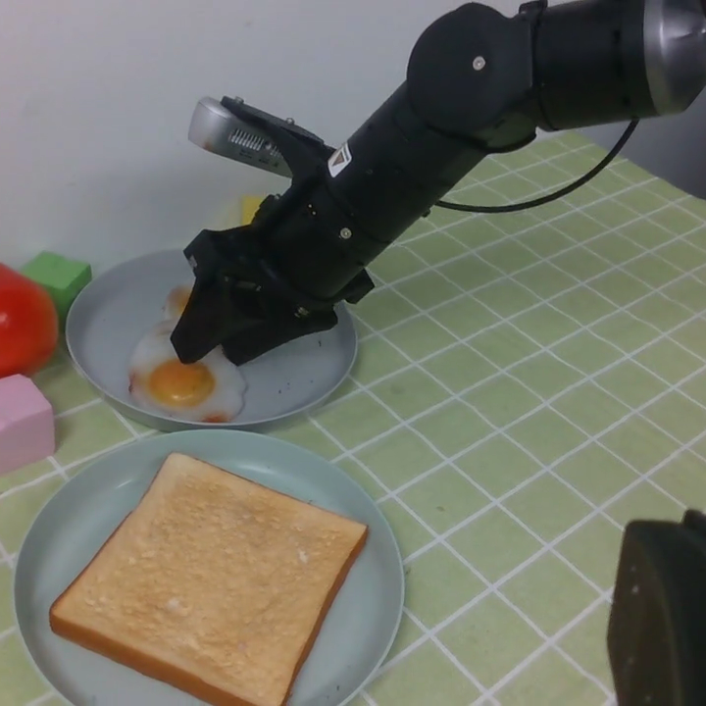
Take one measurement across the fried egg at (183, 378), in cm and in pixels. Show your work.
Actual size ≈ 8.6 cm
Opposite edges: (135, 346), (237, 415)
Size in the image = √((237 − 135)² + (415 − 346)²) = 123 px
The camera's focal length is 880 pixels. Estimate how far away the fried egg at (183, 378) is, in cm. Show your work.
Depth = focal length × actual size ÷ size in the image = 880 × 8.6 ÷ 123 = 61.5 cm
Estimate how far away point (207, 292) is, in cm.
51.9
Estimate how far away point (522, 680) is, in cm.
45.4
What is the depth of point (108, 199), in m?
0.640
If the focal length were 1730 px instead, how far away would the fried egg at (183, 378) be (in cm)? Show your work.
Depth = focal length × actual size ÷ size in the image = 1730 × 8.6 ÷ 123 = 121.0 cm
